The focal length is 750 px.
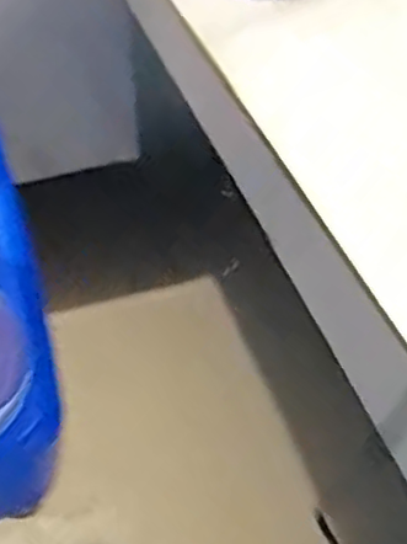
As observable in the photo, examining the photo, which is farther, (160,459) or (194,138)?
(160,459)

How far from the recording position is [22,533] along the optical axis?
160.1 cm

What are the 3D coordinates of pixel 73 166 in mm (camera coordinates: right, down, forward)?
(-249, -200, 1403)

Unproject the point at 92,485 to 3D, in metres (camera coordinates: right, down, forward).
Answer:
(-0.242, 0.459, 1.636)

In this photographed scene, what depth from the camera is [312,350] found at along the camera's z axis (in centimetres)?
136.4

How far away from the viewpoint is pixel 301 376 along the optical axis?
1400mm

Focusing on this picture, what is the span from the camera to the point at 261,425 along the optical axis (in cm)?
157.6

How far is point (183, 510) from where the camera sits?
158.7 cm

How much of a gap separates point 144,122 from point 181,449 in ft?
2.326

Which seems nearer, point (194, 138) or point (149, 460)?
point (194, 138)

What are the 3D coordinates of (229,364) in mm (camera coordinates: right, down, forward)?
(51, 194, 1605)

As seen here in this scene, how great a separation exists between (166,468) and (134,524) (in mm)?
132

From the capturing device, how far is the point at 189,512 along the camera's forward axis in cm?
158.2

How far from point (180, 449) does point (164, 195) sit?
0.559 meters

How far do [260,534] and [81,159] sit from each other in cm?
81.8

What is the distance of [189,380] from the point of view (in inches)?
64.18

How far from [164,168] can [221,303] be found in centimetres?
33.8

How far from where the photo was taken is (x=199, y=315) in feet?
5.286

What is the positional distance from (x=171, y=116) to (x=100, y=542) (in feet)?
2.941

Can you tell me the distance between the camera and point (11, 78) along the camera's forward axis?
1.355 metres

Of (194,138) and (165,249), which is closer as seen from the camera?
(194,138)
